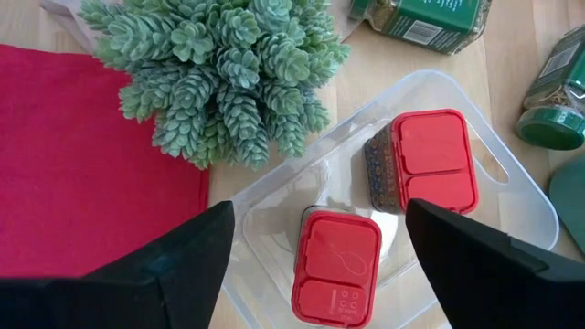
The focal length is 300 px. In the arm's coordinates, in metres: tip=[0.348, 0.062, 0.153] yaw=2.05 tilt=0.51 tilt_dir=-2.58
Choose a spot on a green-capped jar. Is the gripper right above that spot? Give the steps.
Green-capped jar: at (441, 24)
Going straight down, the gripper lands at: (314, 210)
Error right in the image ≈ 0.104 m
Error up in the image ≈ 0.149 m
Image right, in the arm's axes = (cos(yaw), sin(yaw)) = (cos(2.05), sin(2.05)) = (-0.461, 0.887)
Image up, in the arm's axes = (-sin(yaw), cos(yaw)) = (-0.887, -0.461)
Move = error right · image right + error up · image up = 0.104 · (-0.461, 0.887) + 0.149 · (-0.887, -0.461) = (-0.180, 0.024) m
New position = tip + move = (0.348, 0.062) + (-0.180, 0.024) = (0.168, 0.086) m
Distance to move = √((-0.180)² + 0.024²) = 0.182 m
Lined up (within 0.02 m)? 0.182 ≥ 0.02, so no
